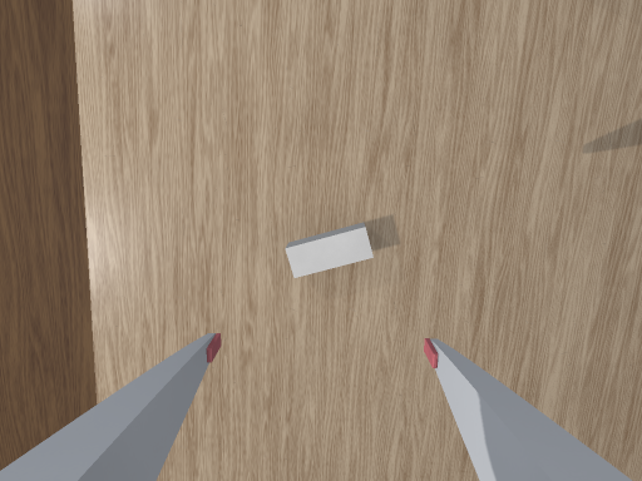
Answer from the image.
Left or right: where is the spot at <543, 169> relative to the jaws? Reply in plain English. With the gripper as reference, the spot at <543, 169> sits to the right.
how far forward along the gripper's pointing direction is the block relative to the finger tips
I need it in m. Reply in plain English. Along where the gripper points, the separation between its tips and the block is 0.209 meters.
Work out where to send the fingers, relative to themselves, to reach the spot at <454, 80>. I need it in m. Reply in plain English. To touch the spot at <454, 80>, the robot must shift its gripper 0.116 meters to the right, 0.144 meters up and 0.230 meters forward.
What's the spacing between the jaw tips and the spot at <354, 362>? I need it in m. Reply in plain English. The gap from the gripper tips to the spot at <354, 362> is around 0.273 meters.
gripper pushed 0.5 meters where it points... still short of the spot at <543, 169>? nope
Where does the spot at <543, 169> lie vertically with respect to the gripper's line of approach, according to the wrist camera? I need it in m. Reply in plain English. In the tool frame, the up-or-down offset from the tool line to the spot at <543, 169> is 0.066 meters up.
